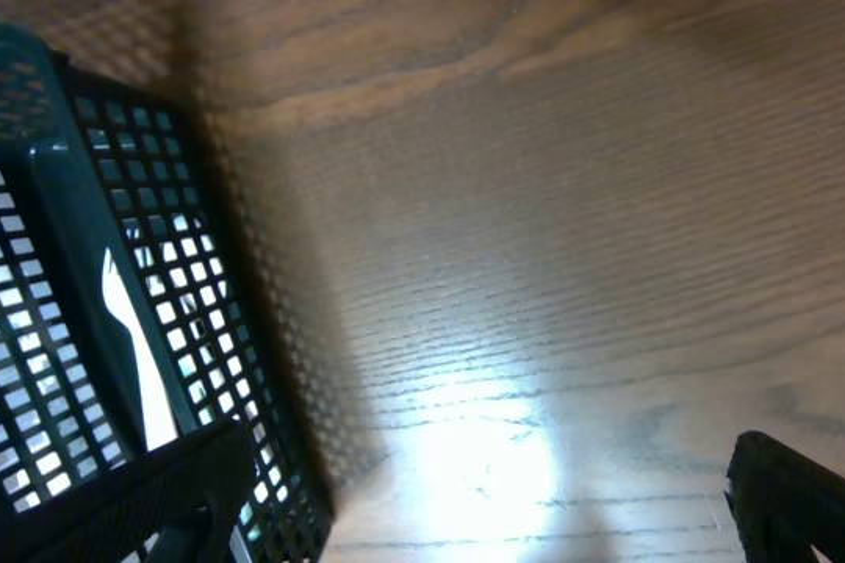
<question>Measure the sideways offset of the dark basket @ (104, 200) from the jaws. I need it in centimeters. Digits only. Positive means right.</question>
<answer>-14</answer>
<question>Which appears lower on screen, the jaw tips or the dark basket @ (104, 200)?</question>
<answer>the jaw tips</answer>
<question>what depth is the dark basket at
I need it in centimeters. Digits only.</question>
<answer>19</answer>
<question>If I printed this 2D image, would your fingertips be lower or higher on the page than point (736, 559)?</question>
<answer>higher</answer>
